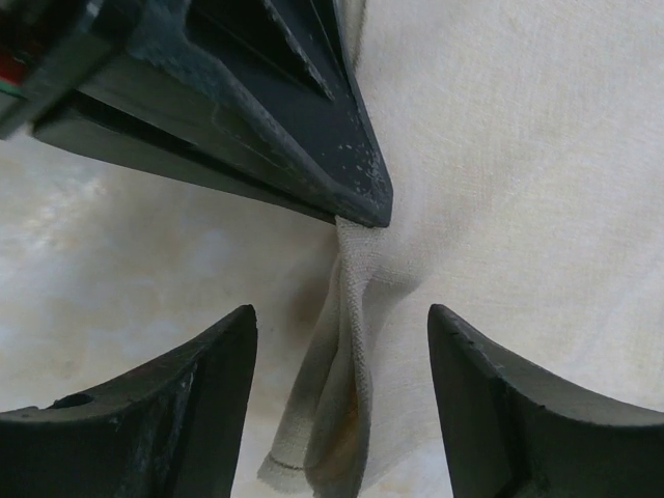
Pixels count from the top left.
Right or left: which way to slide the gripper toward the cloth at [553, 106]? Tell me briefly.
Right, no doubt.

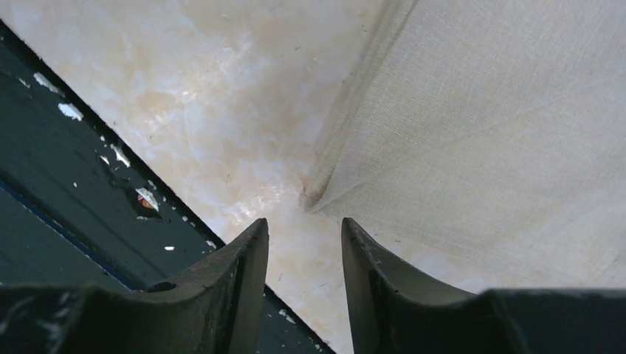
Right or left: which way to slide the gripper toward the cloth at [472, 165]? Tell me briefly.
Right, no doubt.

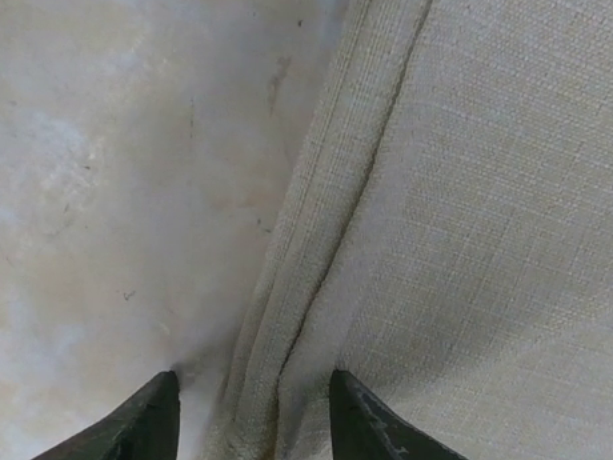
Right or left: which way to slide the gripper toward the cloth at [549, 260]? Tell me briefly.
Right, no doubt.

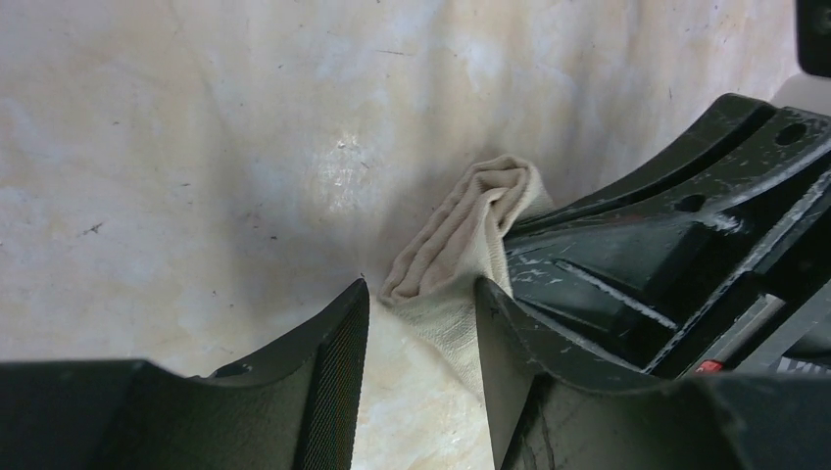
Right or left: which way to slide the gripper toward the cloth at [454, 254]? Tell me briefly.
Right, no doubt.

